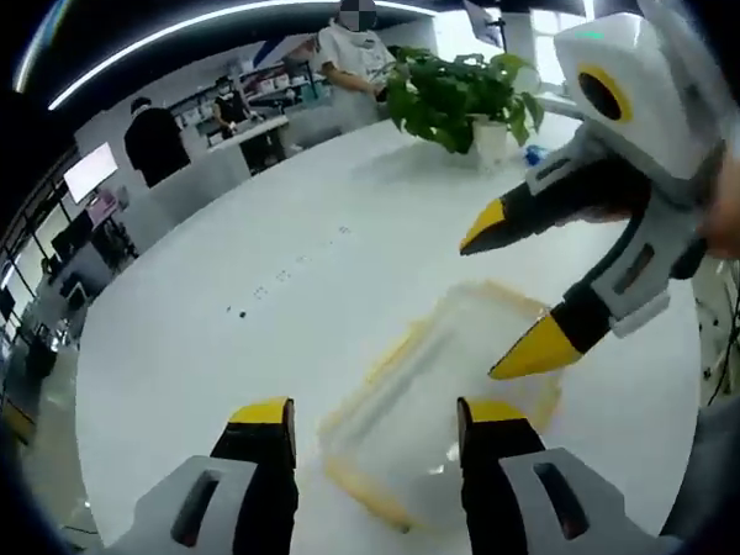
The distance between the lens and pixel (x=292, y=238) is 435mm.
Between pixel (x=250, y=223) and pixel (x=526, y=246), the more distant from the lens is pixel (x=250, y=223).
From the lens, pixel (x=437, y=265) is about 325mm away.
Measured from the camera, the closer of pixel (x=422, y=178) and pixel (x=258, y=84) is pixel (x=422, y=178).
